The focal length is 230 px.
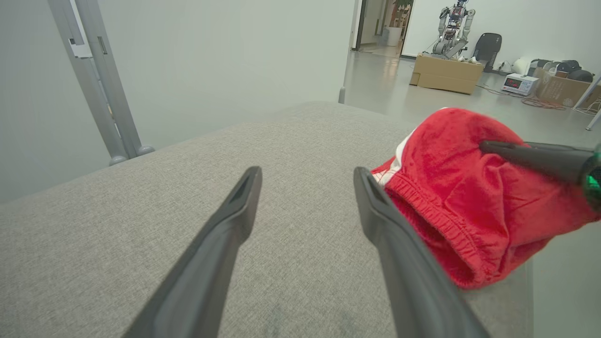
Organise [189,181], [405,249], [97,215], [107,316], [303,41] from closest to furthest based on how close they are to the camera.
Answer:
[405,249]
[107,316]
[97,215]
[189,181]
[303,41]

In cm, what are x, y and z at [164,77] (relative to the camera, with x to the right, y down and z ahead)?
(-34.6, -21.6, 57.3)

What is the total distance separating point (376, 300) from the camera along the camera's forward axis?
0.572 ft

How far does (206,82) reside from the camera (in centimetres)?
66.1

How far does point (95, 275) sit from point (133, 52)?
526mm

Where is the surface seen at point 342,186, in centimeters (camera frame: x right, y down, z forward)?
(5.2, 3.1, 28.6)

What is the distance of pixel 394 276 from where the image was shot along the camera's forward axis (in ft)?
0.22

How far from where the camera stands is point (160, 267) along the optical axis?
0.18 meters

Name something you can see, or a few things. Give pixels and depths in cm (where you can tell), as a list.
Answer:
- cardboard box (446,75): 260.2 cm
- garment (469,197)

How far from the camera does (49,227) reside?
201 millimetres

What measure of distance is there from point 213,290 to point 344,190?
23.2 cm

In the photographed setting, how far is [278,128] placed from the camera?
0.43 metres

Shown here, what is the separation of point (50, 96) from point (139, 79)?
17.0cm

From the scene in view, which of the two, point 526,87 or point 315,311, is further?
point 526,87

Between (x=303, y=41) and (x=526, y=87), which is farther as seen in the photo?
(x=526, y=87)

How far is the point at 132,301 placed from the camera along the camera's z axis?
6.04 inches

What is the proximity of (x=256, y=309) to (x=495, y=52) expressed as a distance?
13.858 feet

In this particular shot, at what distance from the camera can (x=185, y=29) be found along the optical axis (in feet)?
1.86
